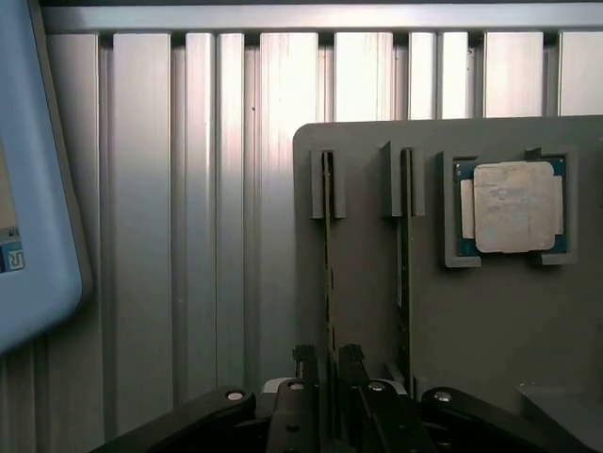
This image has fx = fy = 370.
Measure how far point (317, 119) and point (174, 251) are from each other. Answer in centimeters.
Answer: 10.6 centimetres.
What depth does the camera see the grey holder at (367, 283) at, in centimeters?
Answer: 19.3 centimetres.
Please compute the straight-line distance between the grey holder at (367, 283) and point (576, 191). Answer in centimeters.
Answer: 11.0 centimetres.
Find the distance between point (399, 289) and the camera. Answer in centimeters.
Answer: 18.4 centimetres.
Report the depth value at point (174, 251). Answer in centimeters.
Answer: 20.3 centimetres.
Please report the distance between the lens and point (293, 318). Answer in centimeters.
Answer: 20.0 centimetres.
